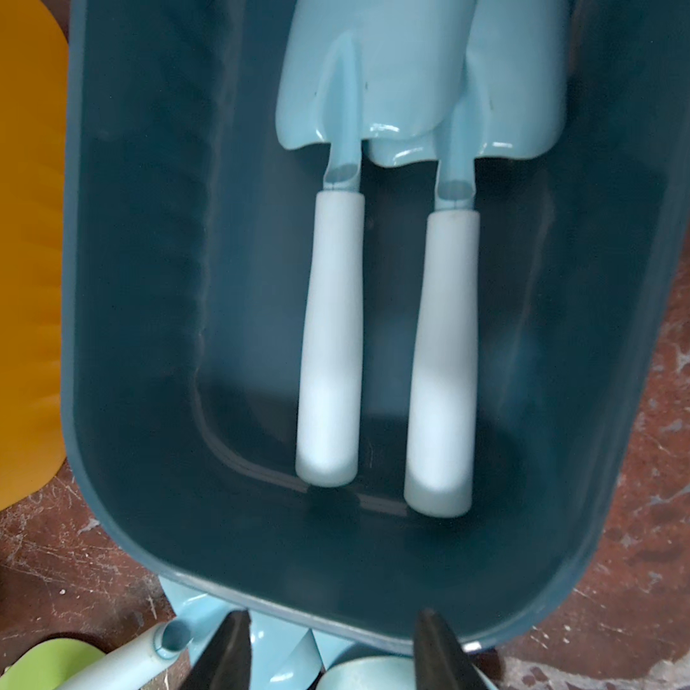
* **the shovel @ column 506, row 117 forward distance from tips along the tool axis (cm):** 9.5
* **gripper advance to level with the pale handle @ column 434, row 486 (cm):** 6.3
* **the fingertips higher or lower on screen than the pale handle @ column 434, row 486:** lower
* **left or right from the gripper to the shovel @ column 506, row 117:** right
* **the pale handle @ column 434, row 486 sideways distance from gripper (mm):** right 37
